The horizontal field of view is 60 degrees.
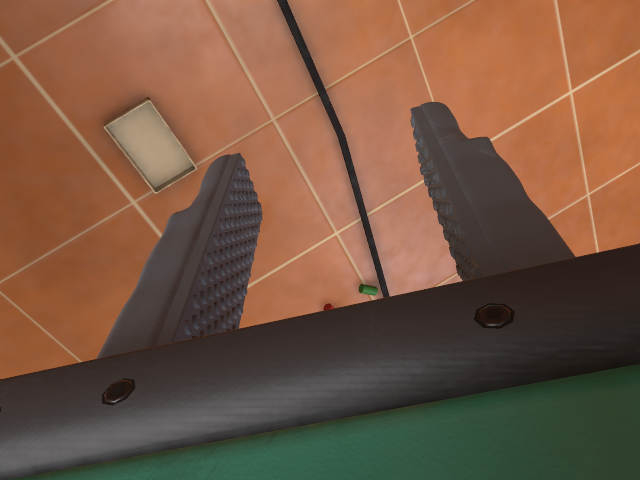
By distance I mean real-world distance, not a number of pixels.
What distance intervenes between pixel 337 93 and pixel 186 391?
1016 millimetres

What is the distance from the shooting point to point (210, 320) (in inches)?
4.80

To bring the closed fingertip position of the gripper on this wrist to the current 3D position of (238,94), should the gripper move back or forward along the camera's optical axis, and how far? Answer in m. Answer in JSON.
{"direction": "forward", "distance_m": 0.800}

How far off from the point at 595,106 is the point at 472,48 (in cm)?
37.5

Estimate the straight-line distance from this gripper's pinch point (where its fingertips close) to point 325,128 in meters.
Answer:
0.906

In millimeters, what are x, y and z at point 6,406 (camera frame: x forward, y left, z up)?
(79, 45, -24)

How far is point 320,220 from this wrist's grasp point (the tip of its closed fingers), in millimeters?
989

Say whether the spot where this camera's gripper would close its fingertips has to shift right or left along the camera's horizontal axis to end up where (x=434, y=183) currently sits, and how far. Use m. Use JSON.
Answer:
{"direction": "right", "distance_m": 0.025}

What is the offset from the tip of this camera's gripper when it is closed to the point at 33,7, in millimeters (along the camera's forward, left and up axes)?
(638, 430, 320)

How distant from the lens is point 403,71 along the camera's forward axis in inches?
41.81

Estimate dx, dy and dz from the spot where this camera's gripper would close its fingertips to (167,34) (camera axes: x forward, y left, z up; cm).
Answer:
(71.4, 25.2, 30.8)

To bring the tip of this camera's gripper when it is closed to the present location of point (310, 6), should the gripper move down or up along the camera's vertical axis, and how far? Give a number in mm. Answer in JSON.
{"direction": "up", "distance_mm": 374}

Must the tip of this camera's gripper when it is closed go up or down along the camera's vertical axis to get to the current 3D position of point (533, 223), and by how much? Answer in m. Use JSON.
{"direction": "down", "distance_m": 0.022}

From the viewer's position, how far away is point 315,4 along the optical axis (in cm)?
94.8

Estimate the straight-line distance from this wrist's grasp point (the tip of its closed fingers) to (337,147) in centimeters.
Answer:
92.9

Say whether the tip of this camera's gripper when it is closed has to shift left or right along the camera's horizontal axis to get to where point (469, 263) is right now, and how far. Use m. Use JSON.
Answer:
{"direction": "right", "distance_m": 0.024}

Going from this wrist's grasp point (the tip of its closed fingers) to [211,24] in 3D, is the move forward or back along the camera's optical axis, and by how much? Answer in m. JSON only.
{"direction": "forward", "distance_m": 0.728}

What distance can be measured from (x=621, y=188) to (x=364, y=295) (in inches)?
28.41

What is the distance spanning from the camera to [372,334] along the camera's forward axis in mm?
71

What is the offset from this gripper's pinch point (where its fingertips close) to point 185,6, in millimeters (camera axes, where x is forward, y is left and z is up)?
(702, 219, 348)
